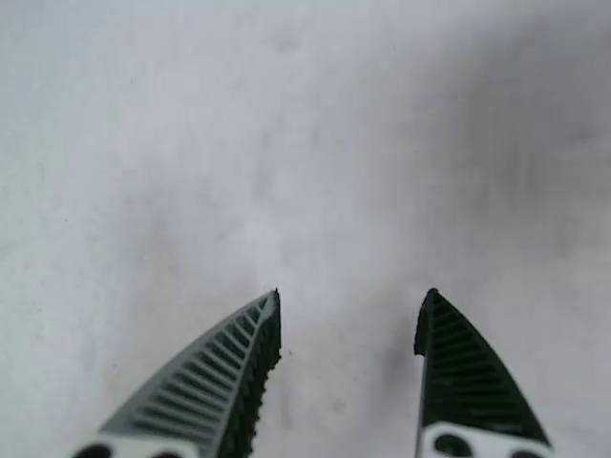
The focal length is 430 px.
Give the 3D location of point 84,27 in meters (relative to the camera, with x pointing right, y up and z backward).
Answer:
(-0.113, 0.104, -0.221)

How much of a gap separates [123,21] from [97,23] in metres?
0.017

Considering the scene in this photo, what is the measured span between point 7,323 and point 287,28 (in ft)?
0.622

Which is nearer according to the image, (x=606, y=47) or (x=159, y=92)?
(x=606, y=47)

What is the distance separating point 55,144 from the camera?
0.214 meters

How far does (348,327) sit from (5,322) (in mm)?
170

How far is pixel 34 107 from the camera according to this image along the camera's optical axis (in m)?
0.224

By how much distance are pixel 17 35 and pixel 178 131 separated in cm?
13.4

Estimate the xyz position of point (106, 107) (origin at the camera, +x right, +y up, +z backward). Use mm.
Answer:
(-94, 58, -206)

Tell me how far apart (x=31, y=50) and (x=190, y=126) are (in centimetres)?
12.0

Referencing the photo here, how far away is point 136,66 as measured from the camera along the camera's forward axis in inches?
7.99

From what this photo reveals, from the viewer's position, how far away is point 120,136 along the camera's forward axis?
0.199 meters

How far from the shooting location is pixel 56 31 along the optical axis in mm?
228

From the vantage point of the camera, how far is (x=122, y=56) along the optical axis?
0.681ft

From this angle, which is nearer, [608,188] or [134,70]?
[608,188]

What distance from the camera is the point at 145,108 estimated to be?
196 millimetres

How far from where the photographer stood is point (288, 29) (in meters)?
0.179

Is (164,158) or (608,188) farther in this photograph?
(164,158)

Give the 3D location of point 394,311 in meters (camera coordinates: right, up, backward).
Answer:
(0.030, -0.028, -0.146)

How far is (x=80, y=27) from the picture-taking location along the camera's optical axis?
0.222 m

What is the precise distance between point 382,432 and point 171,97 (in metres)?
0.159
